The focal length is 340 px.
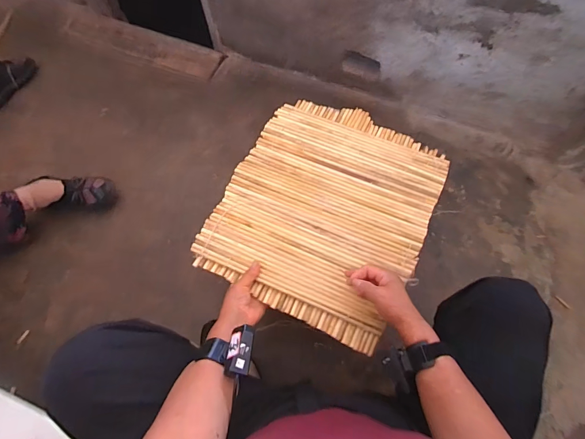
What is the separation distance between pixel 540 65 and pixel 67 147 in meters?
1.38

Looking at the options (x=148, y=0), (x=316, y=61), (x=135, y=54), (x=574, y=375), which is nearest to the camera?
(x=574, y=375)

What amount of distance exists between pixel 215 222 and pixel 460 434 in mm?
532

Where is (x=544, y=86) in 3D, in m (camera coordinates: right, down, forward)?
(0.714, -0.377, 0.901)

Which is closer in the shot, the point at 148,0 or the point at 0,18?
the point at 0,18

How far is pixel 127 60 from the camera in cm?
124.9

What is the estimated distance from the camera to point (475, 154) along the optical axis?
106.9 centimetres

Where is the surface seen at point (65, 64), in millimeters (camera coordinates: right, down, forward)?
(-757, -522, 1225)

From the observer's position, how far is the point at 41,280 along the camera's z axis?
936 millimetres

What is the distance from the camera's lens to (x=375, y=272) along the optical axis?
550 millimetres

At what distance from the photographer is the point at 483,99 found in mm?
1011

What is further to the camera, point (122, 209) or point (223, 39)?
point (223, 39)

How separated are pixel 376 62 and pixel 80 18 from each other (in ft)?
3.66

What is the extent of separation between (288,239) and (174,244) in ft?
1.39

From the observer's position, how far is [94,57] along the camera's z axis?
1245mm

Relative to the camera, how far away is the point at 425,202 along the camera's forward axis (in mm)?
686

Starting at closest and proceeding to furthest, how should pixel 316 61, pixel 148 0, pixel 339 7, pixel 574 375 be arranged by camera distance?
1. pixel 574 375
2. pixel 339 7
3. pixel 316 61
4. pixel 148 0

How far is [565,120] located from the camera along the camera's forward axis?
0.93m

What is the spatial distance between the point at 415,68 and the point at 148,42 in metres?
0.96

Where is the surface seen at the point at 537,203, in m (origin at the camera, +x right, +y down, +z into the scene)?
(0.762, -0.049, 0.990)

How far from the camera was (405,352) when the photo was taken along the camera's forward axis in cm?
49.9

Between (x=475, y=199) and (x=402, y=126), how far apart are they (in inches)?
13.27

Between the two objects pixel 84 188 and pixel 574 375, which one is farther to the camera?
pixel 84 188
